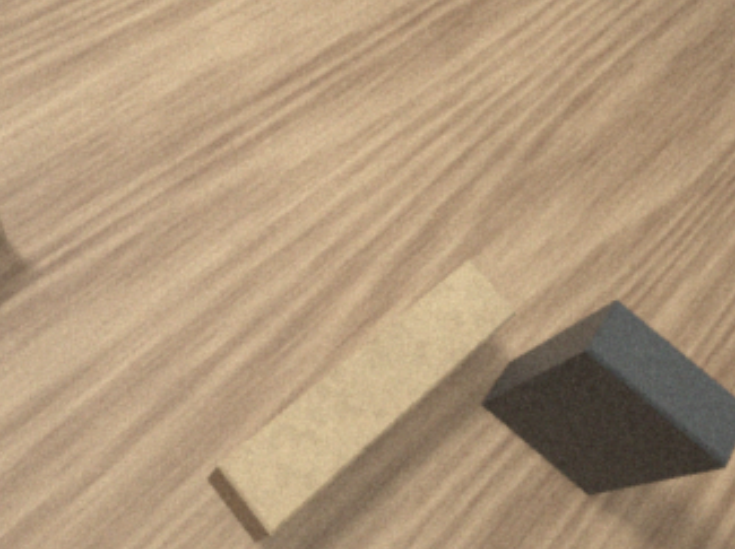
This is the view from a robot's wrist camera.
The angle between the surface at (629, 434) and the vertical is 0°.
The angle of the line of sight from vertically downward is 27°.
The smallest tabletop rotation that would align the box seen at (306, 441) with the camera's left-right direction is 42°.
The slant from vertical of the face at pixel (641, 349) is 90°.
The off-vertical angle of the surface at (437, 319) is 90°.
